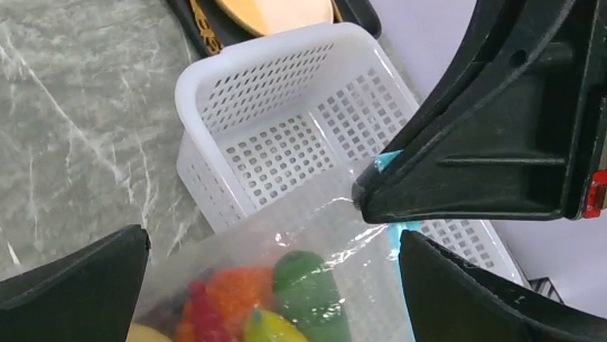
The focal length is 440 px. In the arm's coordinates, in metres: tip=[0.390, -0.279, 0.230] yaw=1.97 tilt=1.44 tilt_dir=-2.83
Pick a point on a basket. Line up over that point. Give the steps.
Basket: at (287, 107)
Going straight down, the gripper lands at: (100, 336)
Error right in the image: about 0.133 m
Error up in the image: about 0.254 m
Image right, in the arm's axes = (cos(yaw), sin(yaw)) = (cos(1.97), sin(1.97)) = (-0.389, 0.921)
Image up, in the arm's axes = (-sin(yaw), cos(yaw)) = (-0.921, -0.389)
Move = error right * image right + error up * image up = 0.133 * (-0.389, 0.921) + 0.254 * (-0.921, -0.389) = (-0.286, 0.024) m
Target = tip + move = (0.390, -0.279) + (-0.286, 0.024) = (0.104, -0.255) m
Length of the move = sqrt((-0.286)^2 + 0.024^2) = 0.287 m
Lined up already (within 0.02 m)? 0.287 >= 0.02, so no
